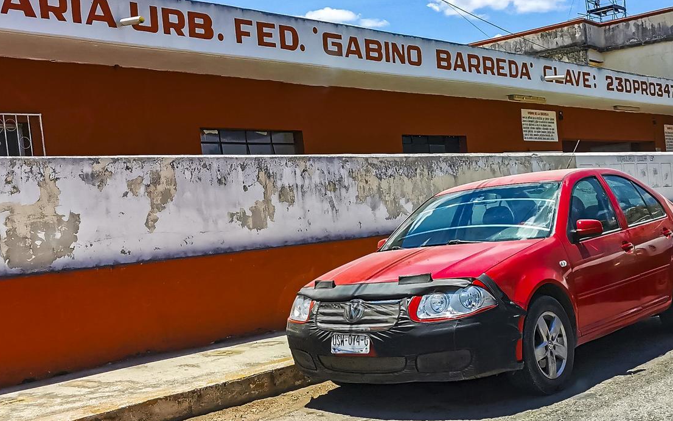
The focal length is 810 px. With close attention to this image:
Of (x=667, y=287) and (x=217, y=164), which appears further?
(x=217, y=164)

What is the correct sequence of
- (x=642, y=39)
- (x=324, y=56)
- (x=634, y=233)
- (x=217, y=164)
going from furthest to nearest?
1. (x=642, y=39)
2. (x=324, y=56)
3. (x=217, y=164)
4. (x=634, y=233)

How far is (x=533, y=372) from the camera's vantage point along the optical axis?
5447 millimetres

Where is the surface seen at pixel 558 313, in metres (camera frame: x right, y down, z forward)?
(1.57, 0.73, 5.74)

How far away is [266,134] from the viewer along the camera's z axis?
13.0 m

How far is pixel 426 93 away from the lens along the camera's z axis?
15842 mm

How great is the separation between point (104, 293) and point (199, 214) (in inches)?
57.6

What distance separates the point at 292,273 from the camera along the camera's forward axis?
31.0 ft

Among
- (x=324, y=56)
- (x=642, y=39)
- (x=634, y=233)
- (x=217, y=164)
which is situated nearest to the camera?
(x=634, y=233)

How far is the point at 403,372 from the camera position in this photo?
5.30m

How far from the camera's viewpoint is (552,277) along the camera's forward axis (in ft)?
18.9

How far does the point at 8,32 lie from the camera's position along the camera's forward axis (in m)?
8.95

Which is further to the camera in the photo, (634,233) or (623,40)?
(623,40)

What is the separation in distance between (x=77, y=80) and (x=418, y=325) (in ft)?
22.6

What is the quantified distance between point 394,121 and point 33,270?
351 inches

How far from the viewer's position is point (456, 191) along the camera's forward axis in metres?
7.16

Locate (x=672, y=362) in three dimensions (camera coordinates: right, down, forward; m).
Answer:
(2.61, 1.18, 6.32)

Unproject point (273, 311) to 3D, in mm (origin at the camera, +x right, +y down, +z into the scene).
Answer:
(-716, 1147, 9126)

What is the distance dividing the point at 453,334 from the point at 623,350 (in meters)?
2.53

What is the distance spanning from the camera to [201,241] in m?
8.65

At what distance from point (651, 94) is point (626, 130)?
4.66 ft

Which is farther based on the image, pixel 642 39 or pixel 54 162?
pixel 642 39

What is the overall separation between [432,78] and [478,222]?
324 inches
